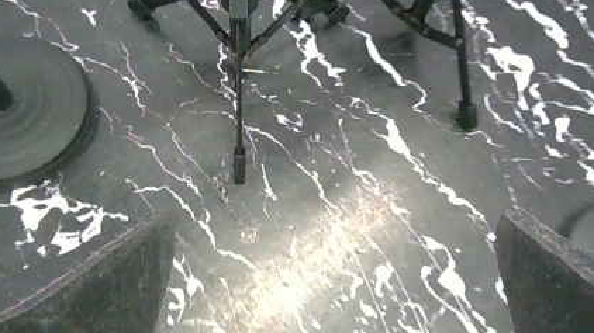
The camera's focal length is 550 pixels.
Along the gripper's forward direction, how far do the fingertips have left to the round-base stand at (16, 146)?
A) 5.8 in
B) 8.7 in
A
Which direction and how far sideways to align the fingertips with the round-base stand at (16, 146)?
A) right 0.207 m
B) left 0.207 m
B
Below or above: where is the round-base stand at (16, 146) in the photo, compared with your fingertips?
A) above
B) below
A
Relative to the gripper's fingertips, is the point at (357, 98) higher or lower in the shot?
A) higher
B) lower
A
